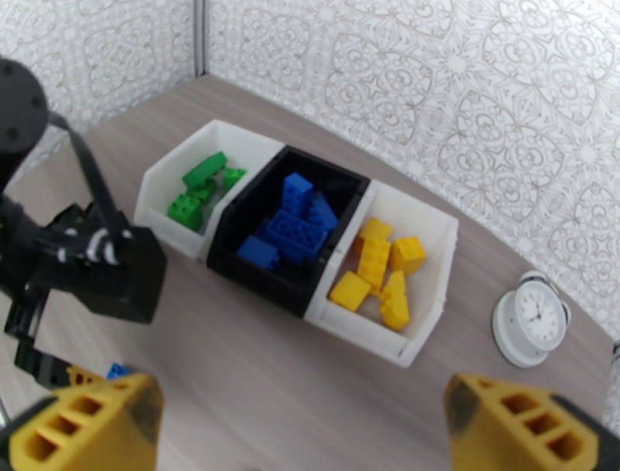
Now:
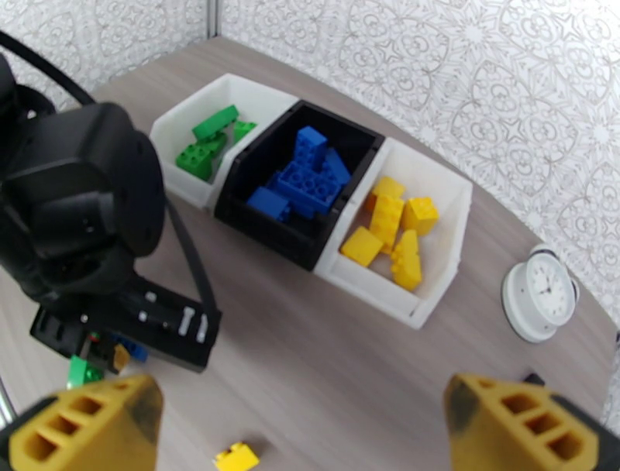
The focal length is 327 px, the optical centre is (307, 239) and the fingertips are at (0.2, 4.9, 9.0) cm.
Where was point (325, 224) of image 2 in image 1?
[313, 273]
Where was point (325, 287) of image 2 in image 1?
[315, 332]
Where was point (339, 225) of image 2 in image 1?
[326, 273]
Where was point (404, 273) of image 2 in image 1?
[392, 314]
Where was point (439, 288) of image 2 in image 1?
[426, 327]
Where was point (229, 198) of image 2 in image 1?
[220, 249]
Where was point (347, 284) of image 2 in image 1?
[336, 329]
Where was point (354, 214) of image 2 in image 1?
[341, 260]
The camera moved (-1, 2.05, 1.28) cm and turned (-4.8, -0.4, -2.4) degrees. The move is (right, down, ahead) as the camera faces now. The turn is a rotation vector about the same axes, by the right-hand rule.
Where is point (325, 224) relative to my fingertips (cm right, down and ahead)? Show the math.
In image 1: (313, 273)
Lens distortion: small
With the camera's turn undone = (313, 273) rotated by (4.8, 0.4, 2.4) degrees = (314, 246)
Shift in y = 246 − 224 = 22 px
Pixels from centre = 246 − 239 = 7 px
Depth = (focal length × move down − pixels from centre × move ahead) / shift = (327 × 2.05 − 7 × 1.28) / 22 = (670.35 − 8.96) / 22 = 661.39 / 22 = 30.1 cm
Right of the camera = (x − centre x) × depth / focal length = (325 − 307) × 30.1 / 327 = 1.7 cm
Down from the camera = (y − centre y) × depth / focal length = (224 − 239) × 30.1 / 327 = -1.4 cm
Offset = (right, down, depth) − fingertips = (1.7, -1.4, 30.1) − (0.2, 4.9, 9.0) = (1.5, -6.3, 21.1) cm
If I closed now, would that point be between the fingertips? no
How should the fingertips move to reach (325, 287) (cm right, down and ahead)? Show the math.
In image 1: (315, 332)
Lens distortion: small, but the shift is too small to rely on once the turn is undone
Depth ≈ 33.8 cm
Right of the camera = (x − centre x) × depth / focal length = (325 − 307) × 33.8 / 327 = 1.9 cm
Down from the camera = (y − centre y) × depth / focal length = (287 − 239) × 33.8 / 327 = 5.0 cm
Offset = (right, down, depth) − fingertips = (1.9, 5.0, 33.8) − (0.2, 4.9, 9.0) = (1.7, 0.1, 24.8) cm
If I closed now, would that point be between the fingertips? no
